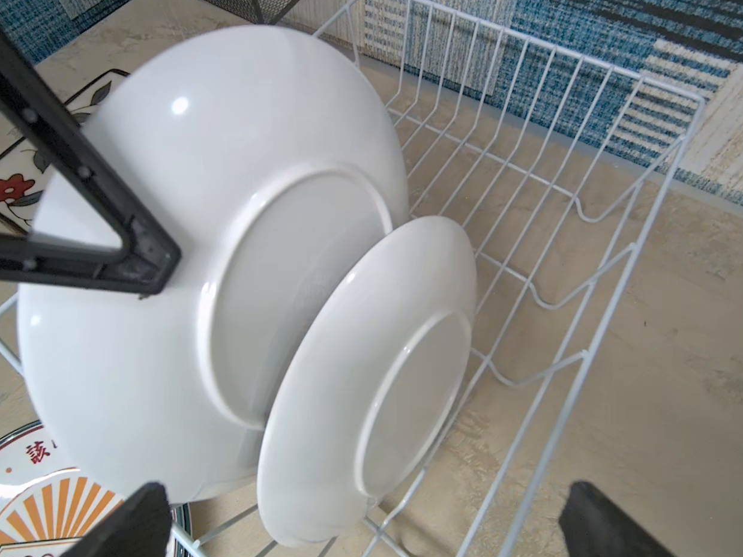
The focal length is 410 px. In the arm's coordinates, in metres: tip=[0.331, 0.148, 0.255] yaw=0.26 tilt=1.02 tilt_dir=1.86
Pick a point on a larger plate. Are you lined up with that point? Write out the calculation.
Larger plate: pixel (146, 331)
Going straight down, the gripper lands at: (378, 535)
Gap right in the picture ≈ -0.067 m
Gap up in the picture ≈ 0.048 m
Picture right, in the arm's axes = (cos(yaw), sin(yaw)) = (cos(0.26), sin(0.26)) = (0.966, 0.257)
Picture up, in the arm's axes = (-sin(yaw), cos(yaw)) = (-0.257, 0.966)
Move = gap right × picture right + gap up × picture up = -0.067 × (0.966, 0.257) + 0.048 × (-0.257, 0.966) = (-0.077, 0.029) m
New position = tip + move = (0.331, 0.148) + (-0.077, 0.029) = (0.254, 0.177) m
Distance to move = √((-0.077)² + 0.029²) = 0.082 m
Lined up (within 0.02 m)? 0.082 ≥ 0.02, so no
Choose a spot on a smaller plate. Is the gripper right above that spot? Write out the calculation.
Smaller plate: pixel (359, 380)
Going straight down, the gripper lands at: (378, 535)
Gap right in the picture ≈ -0.003 m
Gap up in the picture ≈ 0.046 m
Picture right, in the arm's axes = (cos(yaw), sin(yaw)) = (cos(0.26), sin(0.26)) = (0.966, 0.257)
Picture up, in the arm's axes = (-sin(yaw), cos(yaw)) = (-0.257, 0.966)
Move = gap right × picture right + gap up × picture up = -0.003 × (0.966, 0.257) + 0.046 × (-0.257, 0.966) = (-0.015, 0.044) m
New position = tip + move = (0.331, 0.148) + (-0.015, 0.044) = (0.316, 0.192) m
Distance to move = √((-0.015)² + 0.044²) = 0.046 m
Lined up (within 0.02 m)? 0.046 ≥ 0.02, so no
